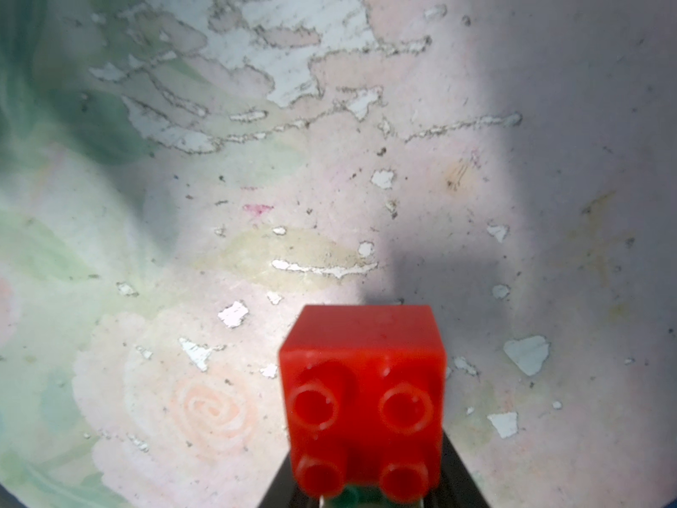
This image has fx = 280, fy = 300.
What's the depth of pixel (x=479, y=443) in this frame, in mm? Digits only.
129
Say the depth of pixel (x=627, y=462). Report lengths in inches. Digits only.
5.0
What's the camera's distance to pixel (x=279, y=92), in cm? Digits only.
9.9
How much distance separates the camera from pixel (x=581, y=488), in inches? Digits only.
5.2
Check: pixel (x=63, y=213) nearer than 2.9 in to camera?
No.
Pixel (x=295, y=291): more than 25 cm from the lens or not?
No.
